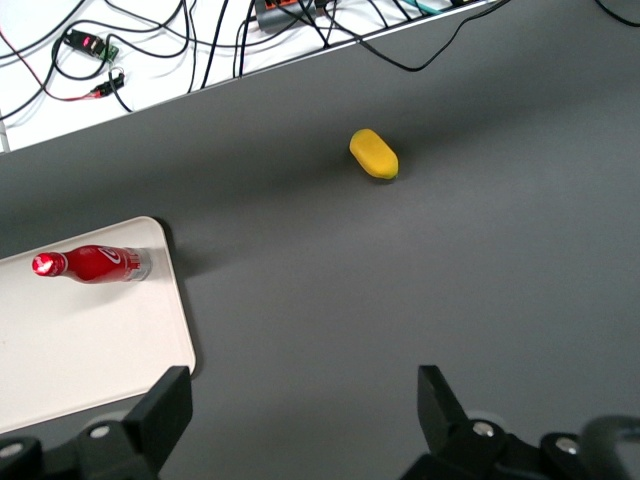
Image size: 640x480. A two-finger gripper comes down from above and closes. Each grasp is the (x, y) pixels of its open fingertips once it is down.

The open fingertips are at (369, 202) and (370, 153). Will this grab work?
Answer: No

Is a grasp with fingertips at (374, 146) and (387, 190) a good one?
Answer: No

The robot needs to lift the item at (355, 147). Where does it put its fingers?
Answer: [[353, 181], [402, 149]]

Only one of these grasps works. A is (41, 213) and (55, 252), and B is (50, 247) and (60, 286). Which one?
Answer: B

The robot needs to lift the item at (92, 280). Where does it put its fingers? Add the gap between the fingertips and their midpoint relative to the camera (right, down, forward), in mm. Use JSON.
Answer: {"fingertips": [[57, 243], [71, 282]], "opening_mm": 52, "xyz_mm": [-316, 28, 464]}

